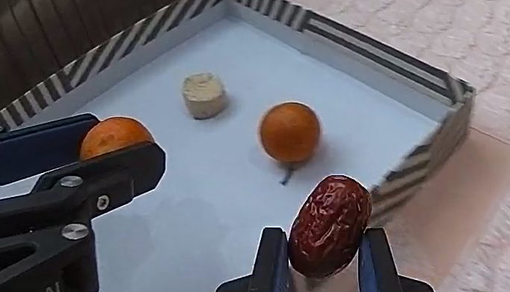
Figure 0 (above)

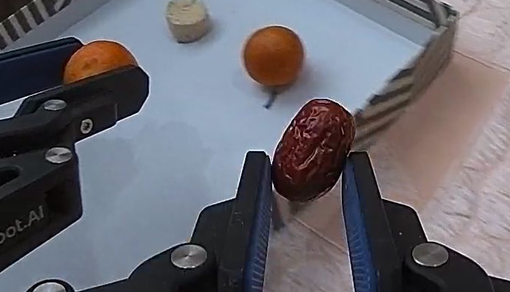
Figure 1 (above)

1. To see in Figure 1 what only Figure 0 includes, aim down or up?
Up
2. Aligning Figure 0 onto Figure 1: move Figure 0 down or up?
Up
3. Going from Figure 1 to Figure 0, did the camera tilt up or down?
Up
